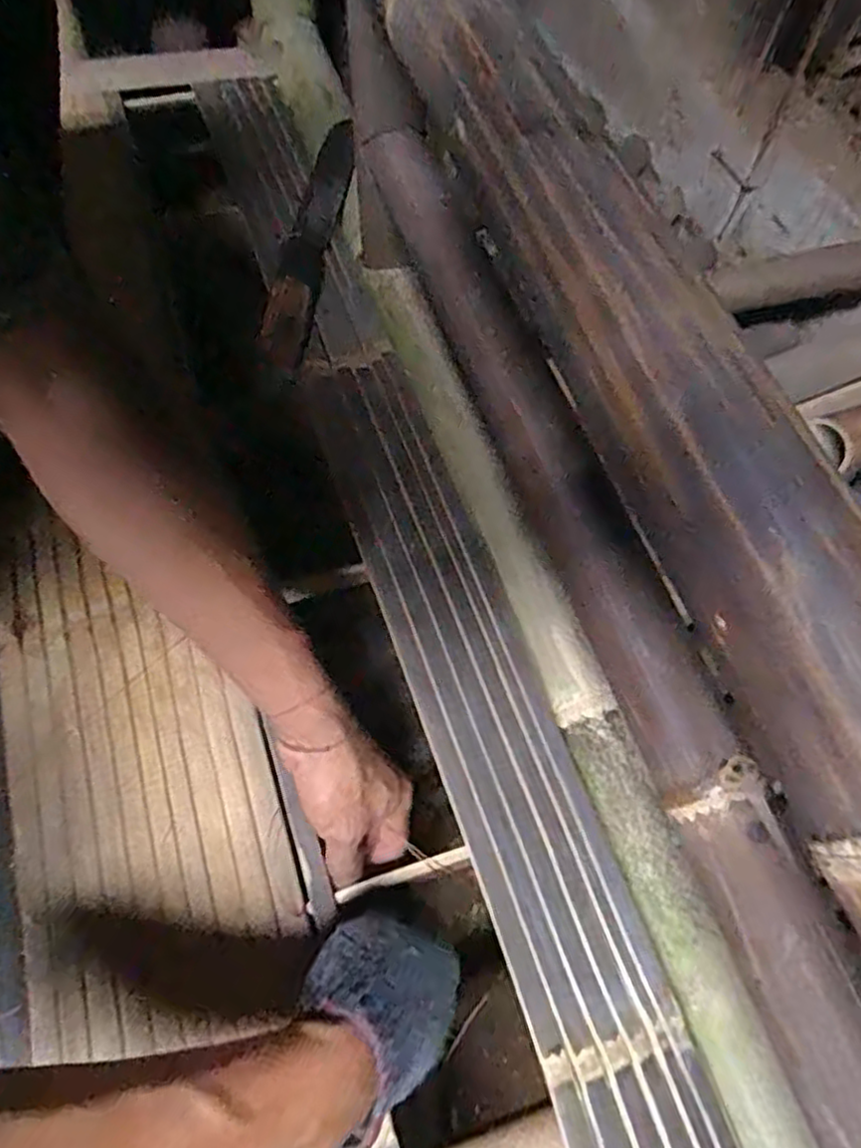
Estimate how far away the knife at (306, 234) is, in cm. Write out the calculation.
Edges: (340, 122), (275, 369)
Physical size across the line of sight ≈ 24.1 cm
Apparent size = √((340 - 275)² + (369 - 122)²) = 255 px
Focal length ≈ 680 px
Distance from the camera = focal length × physical size / apparent size = 680 × 24.1 / 255 = 64.3 cm
